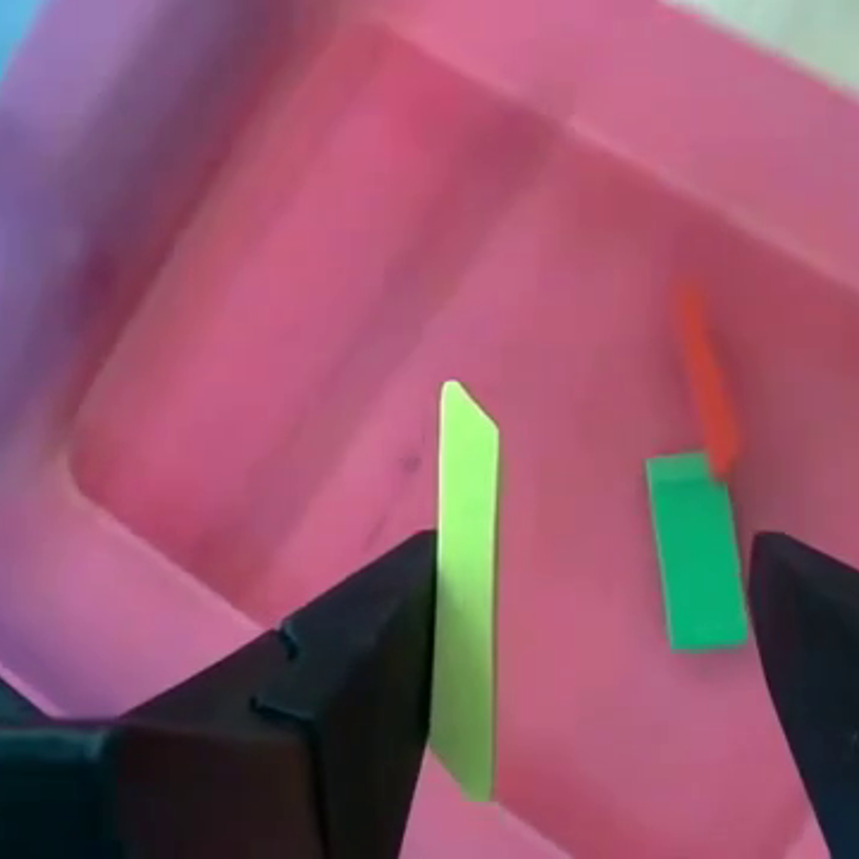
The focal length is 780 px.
Prompt: Could a parallel gripper set to 8 millimeters close around the green eraser at 693,535? (Y/N)
Response: N

Prompt: Measure the green eraser at 693,535 for me, longest side. Give it in mm. Leave out the unit.
Response: 50

Prompt: Tell me the distance from the camera to the pink bin. Give it in mm. Leave out the unit.
Response: 226

Prompt: Find the depth of the green eraser at 693,535. Give it in mm. Leave out the unit.
Response: 197

